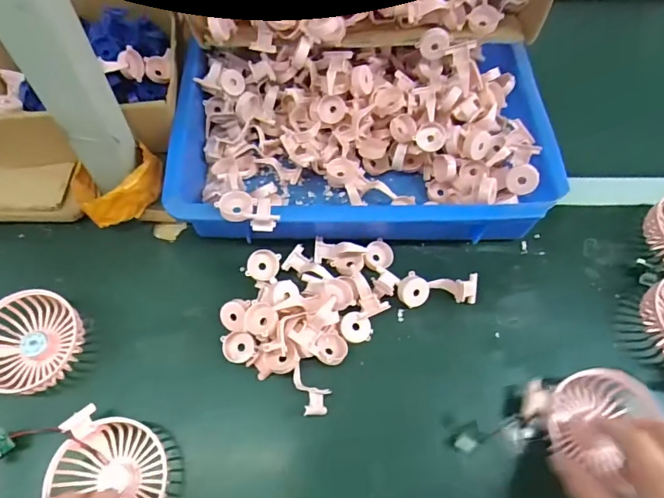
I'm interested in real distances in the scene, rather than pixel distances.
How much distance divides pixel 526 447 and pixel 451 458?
0.205ft

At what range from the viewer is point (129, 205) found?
1.371 ft

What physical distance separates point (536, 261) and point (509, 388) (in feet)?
0.43

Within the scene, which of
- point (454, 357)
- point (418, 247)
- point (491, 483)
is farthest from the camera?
point (418, 247)

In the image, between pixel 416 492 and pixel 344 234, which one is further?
pixel 344 234

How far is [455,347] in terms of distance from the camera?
1.378 ft

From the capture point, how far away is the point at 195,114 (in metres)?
0.46

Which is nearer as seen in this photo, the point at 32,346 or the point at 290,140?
the point at 32,346

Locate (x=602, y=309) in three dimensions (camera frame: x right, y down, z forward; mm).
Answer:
(256, 57, 440)

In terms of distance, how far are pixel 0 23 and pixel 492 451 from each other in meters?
0.47

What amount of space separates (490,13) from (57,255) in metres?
0.50

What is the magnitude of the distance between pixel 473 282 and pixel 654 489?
19.3 centimetres

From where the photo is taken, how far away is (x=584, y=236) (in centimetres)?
48.1

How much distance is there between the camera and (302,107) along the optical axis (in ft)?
1.58

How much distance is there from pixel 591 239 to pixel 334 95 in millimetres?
304

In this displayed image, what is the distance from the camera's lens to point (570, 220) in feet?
1.60

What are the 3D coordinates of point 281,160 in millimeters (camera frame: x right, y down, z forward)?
(-56, -99, 495)

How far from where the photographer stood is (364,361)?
41.2 cm

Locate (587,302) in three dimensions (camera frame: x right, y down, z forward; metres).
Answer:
(0.243, 0.051, 0.440)

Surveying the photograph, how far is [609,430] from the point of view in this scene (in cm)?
34.4

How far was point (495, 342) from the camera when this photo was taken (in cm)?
42.6

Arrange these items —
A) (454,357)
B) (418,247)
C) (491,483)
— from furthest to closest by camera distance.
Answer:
1. (418,247)
2. (454,357)
3. (491,483)
